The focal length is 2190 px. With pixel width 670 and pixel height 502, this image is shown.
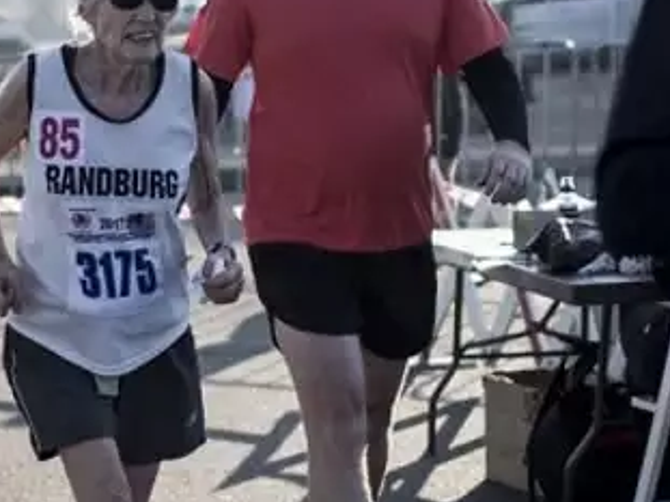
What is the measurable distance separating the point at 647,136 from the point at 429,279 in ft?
9.79

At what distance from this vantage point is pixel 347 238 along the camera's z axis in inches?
205

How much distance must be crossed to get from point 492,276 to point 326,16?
1938 mm

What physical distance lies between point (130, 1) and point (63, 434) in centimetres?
96

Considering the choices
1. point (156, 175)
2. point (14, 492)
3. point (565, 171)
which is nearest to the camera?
point (156, 175)

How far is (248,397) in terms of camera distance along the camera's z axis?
30.4ft

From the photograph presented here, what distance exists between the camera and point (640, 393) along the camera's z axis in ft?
22.3

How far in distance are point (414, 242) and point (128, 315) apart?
88 centimetres

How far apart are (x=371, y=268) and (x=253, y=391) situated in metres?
4.24

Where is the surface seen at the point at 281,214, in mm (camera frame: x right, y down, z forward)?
(-130, -88, 5273)

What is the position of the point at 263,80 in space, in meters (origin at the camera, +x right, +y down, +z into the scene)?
(-0.17, -0.41, 5.28)

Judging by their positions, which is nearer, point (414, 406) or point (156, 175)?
point (156, 175)

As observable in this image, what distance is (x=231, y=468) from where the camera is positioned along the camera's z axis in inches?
309

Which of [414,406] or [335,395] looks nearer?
[335,395]

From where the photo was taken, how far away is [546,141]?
55.1ft

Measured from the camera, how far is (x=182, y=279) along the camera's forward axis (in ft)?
16.1

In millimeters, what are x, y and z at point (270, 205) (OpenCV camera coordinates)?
(-156, -110, 5295)

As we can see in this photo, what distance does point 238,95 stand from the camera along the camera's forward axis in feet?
45.0

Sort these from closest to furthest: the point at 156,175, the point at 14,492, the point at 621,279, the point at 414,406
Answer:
the point at 156,175, the point at 621,279, the point at 14,492, the point at 414,406

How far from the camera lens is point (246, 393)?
940 cm

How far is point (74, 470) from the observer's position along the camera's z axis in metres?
4.55

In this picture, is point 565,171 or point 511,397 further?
point 565,171

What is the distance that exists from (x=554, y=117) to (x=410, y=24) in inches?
521
